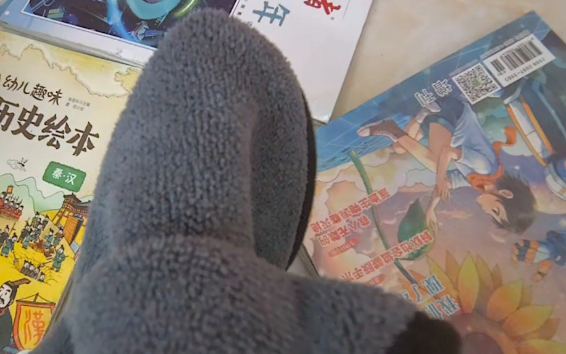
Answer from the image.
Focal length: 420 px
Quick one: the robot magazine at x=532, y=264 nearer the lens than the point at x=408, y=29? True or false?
true
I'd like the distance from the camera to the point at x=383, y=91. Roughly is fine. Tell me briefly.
I'd say 29cm.
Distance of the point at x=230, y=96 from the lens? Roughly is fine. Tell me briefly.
That's 9cm.
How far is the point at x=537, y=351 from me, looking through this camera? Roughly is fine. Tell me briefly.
Roughly 24cm.
